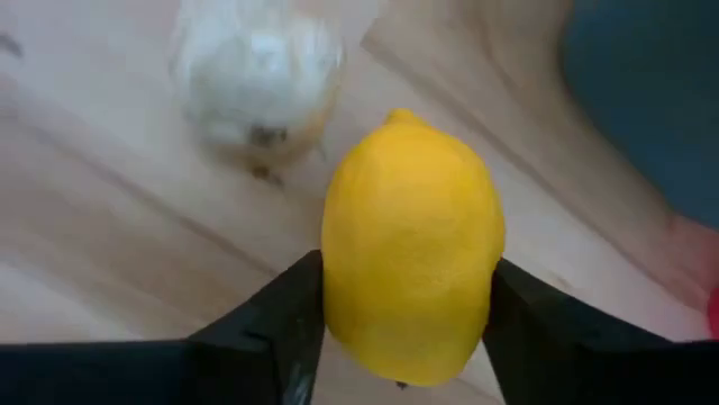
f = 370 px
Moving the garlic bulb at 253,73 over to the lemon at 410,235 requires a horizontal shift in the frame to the right.
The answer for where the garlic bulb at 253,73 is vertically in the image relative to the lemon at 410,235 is up.
